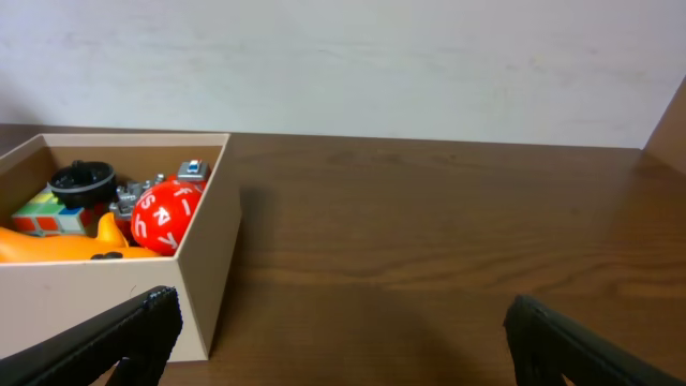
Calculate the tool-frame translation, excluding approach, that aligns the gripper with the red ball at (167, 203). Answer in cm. The sideways and vertical offset from the gripper's axis to the red ball at (167, 203) is 13.7 centimeters left and 5.1 centimeters down.
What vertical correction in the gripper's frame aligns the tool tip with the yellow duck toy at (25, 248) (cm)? For the arm to point straight at the yellow duck toy at (25, 248), its up/down shift in the gripper's frame is 7.3 centimeters down.
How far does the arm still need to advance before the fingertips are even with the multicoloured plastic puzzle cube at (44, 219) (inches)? 7.6 inches in the pointing direction.
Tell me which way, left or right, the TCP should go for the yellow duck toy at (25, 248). Going by the photo, left.
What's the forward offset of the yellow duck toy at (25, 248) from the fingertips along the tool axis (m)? 0.142 meters in the pointing direction.
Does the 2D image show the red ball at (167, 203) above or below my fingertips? The red ball at (167, 203) appears above the fingertips in the 2D image.
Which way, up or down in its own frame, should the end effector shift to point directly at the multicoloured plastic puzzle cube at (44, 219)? For pointing at the multicoloured plastic puzzle cube at (44, 219), the required vertical shift in the end effector's frame is down.
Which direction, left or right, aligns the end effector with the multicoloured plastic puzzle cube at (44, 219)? For the multicoloured plastic puzzle cube at (44, 219), it's left.
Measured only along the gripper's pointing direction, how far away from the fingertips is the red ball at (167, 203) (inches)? That'd be 6.8 inches.
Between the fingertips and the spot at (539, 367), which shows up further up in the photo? The fingertips are further up in the photo.
